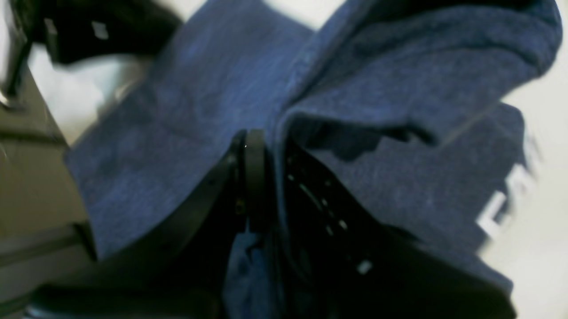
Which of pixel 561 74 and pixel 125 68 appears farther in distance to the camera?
pixel 125 68

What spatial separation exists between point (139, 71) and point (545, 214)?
276 mm

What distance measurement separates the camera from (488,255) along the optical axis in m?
0.137

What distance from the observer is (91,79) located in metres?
0.190

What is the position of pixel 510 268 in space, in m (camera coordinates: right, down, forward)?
(0.131, 0.063, 0.138)

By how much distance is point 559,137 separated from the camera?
0.437ft

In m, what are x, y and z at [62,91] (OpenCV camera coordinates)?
(-0.179, -0.055, 0.195)

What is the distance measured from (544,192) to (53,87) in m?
0.350

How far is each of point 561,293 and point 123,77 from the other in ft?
1.034

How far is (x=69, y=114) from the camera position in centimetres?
19.4

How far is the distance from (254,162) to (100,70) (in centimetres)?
17.8

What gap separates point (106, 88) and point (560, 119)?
0.298 meters

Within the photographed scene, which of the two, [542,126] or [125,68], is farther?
[125,68]

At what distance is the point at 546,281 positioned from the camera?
135 mm

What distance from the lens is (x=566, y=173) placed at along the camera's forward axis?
0.436ft

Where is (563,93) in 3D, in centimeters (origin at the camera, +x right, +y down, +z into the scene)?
(15.5, -3.7, 13.2)

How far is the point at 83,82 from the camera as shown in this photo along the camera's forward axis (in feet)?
0.627

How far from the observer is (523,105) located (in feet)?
0.434

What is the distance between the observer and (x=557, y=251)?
13.4 centimetres
